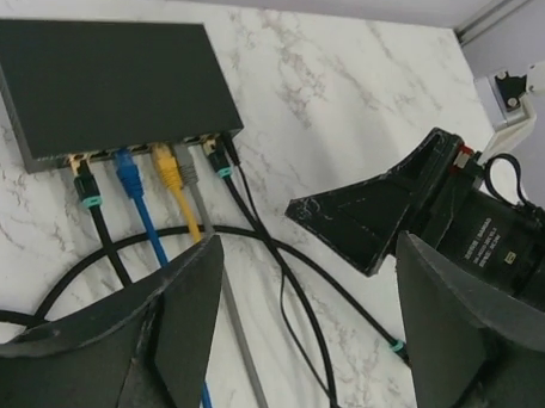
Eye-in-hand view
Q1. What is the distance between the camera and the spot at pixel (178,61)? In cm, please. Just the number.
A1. 37.4

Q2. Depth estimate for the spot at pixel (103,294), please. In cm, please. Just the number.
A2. 31.5

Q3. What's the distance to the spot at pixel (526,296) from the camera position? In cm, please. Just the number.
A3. 27.3

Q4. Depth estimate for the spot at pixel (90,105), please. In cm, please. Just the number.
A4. 32.3

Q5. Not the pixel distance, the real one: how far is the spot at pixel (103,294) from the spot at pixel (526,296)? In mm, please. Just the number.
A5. 266

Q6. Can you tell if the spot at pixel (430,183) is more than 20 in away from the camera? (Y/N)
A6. N

